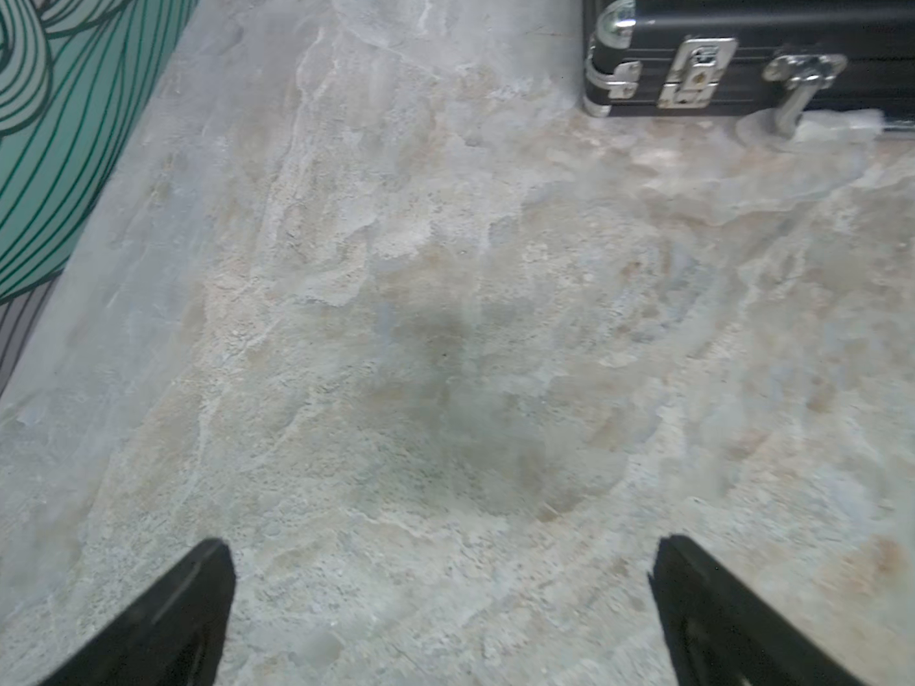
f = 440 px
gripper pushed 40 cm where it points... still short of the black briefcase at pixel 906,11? No.
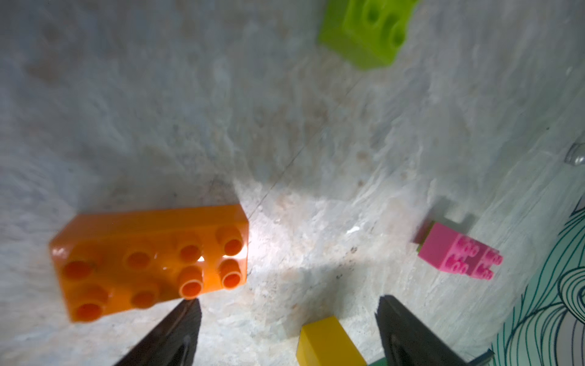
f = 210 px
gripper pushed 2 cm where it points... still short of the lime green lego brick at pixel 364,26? Yes.
